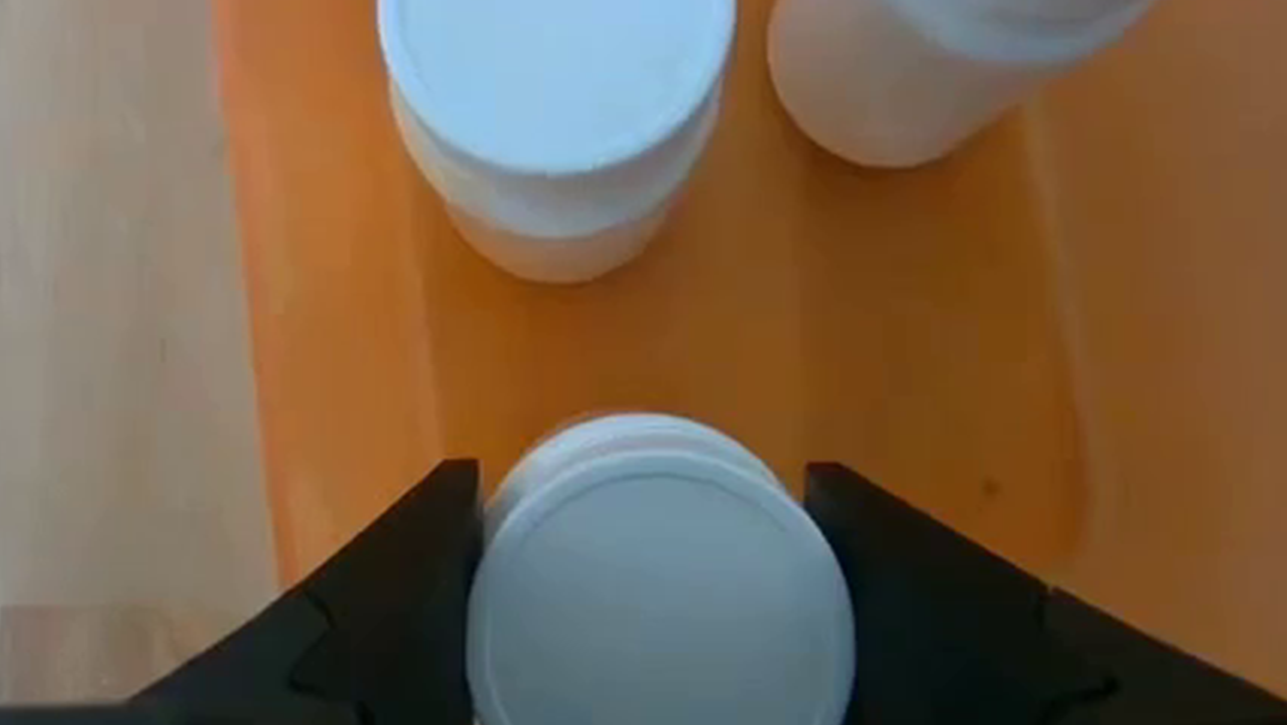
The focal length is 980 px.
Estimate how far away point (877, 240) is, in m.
0.172
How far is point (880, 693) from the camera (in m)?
0.084
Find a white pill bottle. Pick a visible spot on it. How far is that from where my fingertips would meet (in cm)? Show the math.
Where the fingertips would meet: at (643, 507), depth ≈ 11.0 cm
White pill bottle: at (660, 644), depth ≈ 8.5 cm
Ahead = object depth - fingertip depth = 8.5 - 11.0 = -2.5 cm
Right of the fingertips ≈ -0.1 cm
Down from the fingertips ≈ 0.8 cm
Distance = sqrt(ahead^2 + right^2 + down^2) = sqrt((-2.5)^2 + (-0.1)^2 + 0.8^2) = 2.6 cm
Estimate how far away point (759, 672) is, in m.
0.085
